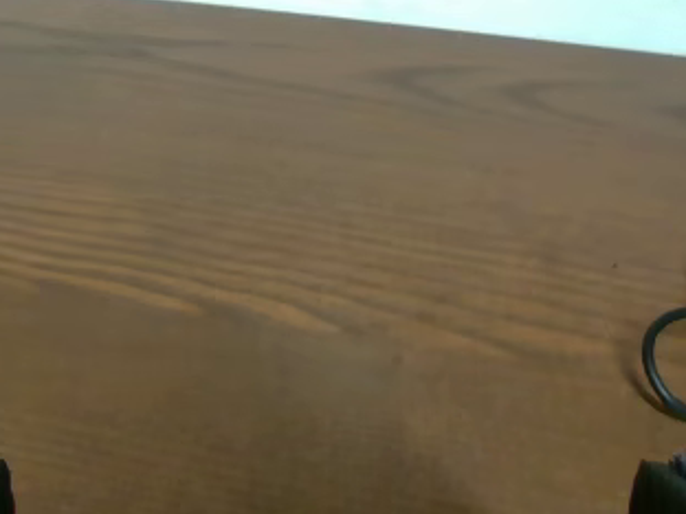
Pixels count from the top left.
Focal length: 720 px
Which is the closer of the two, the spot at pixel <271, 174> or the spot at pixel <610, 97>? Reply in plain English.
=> The closer one is the spot at pixel <271, 174>.
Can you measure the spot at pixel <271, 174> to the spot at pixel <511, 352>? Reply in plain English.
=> Estimated: 166 millimetres.
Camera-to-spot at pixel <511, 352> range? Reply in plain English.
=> The camera is 306 millimetres from the spot at pixel <511, 352>.
